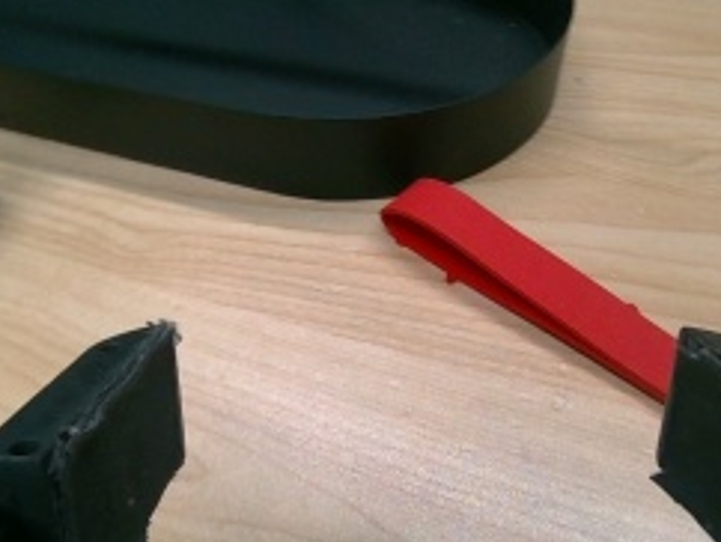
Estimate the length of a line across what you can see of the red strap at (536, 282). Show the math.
True size ≈ 1.9 cm
Edge pixels: (516, 314), (556, 254)
Apparent size = √((556 - 516)² + (314 - 254)²) = 72 px
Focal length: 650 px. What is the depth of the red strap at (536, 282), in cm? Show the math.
Distance from the camera = focal length · true size / apparent size = 650 · 1.9 / 72 = 17.2 cm
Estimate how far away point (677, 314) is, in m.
0.172
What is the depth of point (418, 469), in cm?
14.8
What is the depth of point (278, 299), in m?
0.181
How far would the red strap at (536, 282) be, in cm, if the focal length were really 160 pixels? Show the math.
Distance from the camera = focal length · true size / apparent size = 160 · 1.9 / 72 = 4.2 cm
